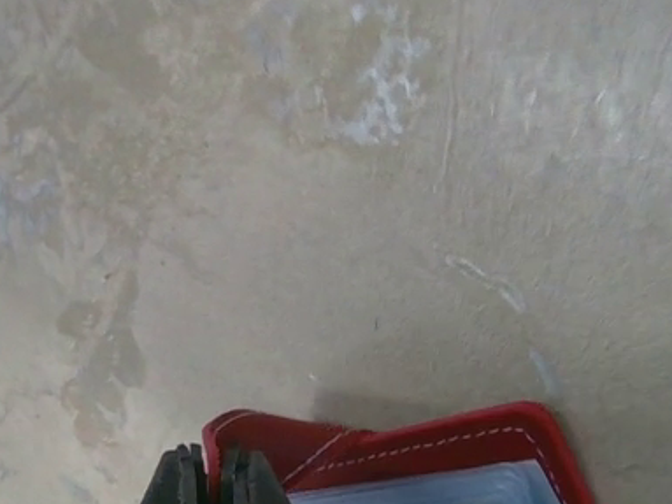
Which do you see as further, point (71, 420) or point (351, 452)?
point (71, 420)

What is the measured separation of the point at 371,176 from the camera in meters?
0.154

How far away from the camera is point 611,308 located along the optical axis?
128 mm

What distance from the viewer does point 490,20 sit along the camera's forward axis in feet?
0.438

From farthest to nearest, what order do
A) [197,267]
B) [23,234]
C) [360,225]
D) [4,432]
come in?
[4,432] > [23,234] > [197,267] > [360,225]

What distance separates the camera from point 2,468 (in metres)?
0.294

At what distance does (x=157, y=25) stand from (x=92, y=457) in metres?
0.142

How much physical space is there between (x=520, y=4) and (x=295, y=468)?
0.324 ft

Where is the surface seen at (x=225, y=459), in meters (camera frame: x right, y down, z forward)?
(-0.020, 0.036, 0.131)

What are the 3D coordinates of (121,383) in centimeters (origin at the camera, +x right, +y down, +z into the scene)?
(-6.6, 4.0, 22.4)

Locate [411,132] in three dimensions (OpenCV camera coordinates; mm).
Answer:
(13, -22, 146)

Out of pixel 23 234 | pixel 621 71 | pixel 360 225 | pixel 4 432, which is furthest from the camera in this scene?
pixel 4 432

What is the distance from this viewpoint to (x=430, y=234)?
0.484ft

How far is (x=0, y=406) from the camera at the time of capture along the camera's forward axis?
284mm

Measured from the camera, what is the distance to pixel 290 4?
15.9cm

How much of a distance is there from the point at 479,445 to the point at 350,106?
7.0 cm

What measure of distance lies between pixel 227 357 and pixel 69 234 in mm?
74

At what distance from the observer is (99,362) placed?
230 mm

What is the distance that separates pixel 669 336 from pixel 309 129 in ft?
0.256

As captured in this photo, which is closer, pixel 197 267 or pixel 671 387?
pixel 671 387

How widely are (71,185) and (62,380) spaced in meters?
0.070

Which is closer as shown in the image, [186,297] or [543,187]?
[543,187]

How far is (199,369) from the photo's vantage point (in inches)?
7.84
